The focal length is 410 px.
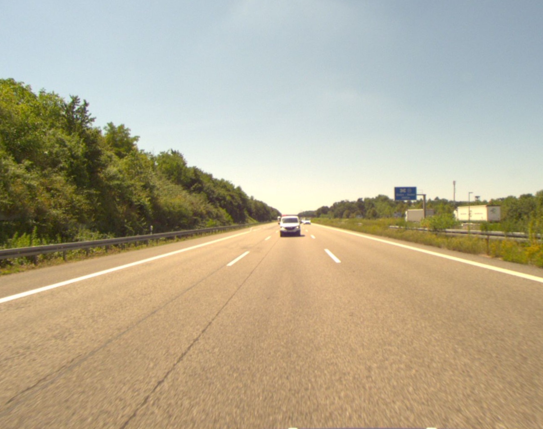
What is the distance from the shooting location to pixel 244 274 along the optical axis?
12311 mm

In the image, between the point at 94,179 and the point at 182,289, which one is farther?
the point at 94,179

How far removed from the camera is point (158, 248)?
25.4m

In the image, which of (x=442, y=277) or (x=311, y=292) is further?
(x=442, y=277)

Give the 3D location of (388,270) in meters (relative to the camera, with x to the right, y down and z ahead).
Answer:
(3.58, 1.69, 12.13)

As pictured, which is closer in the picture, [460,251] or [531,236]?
[531,236]

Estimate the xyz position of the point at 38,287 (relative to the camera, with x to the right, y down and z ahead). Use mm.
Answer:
(-6270, 1977, 11428)

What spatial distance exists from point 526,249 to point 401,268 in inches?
167

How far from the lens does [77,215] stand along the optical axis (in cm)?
2508

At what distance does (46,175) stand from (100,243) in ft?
24.9

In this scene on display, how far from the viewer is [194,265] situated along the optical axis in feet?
50.6

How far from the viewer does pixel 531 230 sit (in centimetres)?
1276

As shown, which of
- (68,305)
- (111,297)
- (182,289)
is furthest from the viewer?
(182,289)

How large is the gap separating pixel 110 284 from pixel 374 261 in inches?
336

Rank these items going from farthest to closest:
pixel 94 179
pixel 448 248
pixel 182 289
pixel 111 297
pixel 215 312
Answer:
pixel 94 179 → pixel 448 248 → pixel 182 289 → pixel 111 297 → pixel 215 312

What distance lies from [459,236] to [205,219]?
42039 mm

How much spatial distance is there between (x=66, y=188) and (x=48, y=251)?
931cm

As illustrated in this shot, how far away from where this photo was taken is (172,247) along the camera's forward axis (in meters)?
26.3

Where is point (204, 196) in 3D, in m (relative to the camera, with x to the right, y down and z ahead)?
(-9.73, -2.60, 61.81)

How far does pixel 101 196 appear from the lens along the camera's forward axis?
28.2 m

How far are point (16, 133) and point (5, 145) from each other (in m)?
2.46

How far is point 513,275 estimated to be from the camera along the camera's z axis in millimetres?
10138

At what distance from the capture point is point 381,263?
45.1 feet
